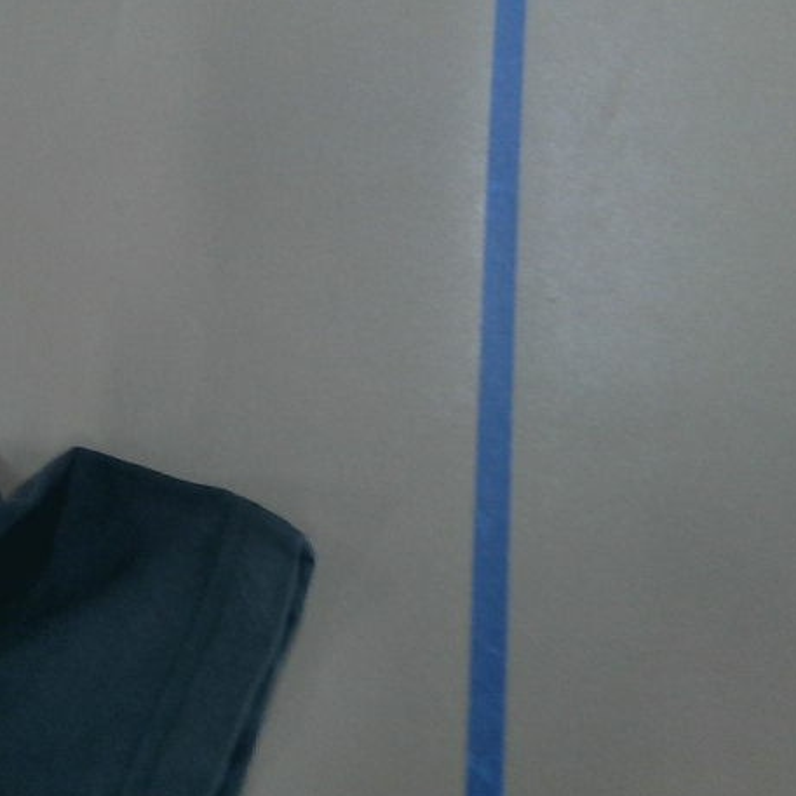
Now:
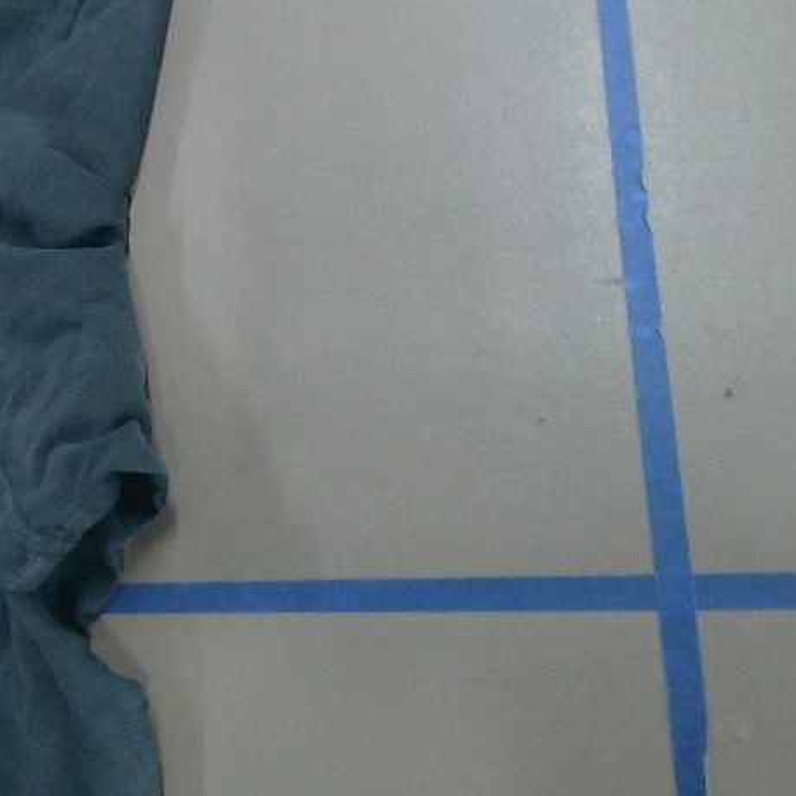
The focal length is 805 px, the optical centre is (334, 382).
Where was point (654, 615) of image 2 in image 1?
out of view
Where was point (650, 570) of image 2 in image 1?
out of view
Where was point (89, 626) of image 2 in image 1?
out of view
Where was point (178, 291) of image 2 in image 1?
out of view
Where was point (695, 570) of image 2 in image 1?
out of view
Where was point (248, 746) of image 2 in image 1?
out of view
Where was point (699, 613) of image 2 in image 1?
out of view
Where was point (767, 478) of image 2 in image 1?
out of view
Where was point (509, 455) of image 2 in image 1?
out of view
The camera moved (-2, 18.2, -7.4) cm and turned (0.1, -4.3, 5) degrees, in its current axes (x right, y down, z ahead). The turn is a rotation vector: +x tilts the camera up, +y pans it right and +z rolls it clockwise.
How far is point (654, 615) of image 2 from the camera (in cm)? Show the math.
Match in image 1: out of view, so can't triangulate
Estimated depth: about 22.7 cm
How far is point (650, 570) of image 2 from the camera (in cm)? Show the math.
Match in image 1: out of view, so can't triangulate
Estimated depth: about 23.0 cm
